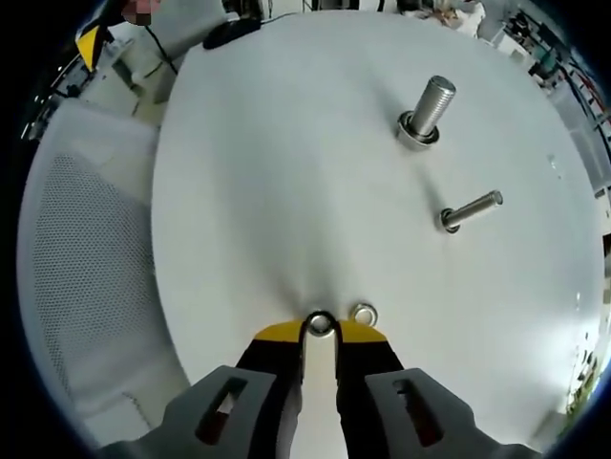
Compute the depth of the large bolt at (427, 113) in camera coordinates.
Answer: 10.7 centimetres
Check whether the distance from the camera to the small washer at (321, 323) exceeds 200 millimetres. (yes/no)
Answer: No
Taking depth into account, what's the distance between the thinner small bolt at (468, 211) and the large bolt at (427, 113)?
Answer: 7.3 centimetres
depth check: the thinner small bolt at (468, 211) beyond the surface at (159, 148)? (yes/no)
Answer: No
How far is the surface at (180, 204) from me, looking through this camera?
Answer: 14.6 centimetres
